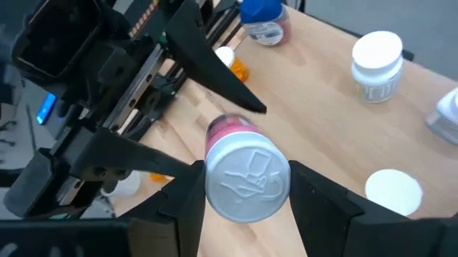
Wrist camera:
jaw tips to the blue-lidded bottle at <261, 17> forward along the approach axis:
290 millimeters
the blue-lidded bottle at <261, 17> left/right of gripper:
right
Own-frame vertical end effector shift toward the blue-lidded bottle at <261, 17>:
up
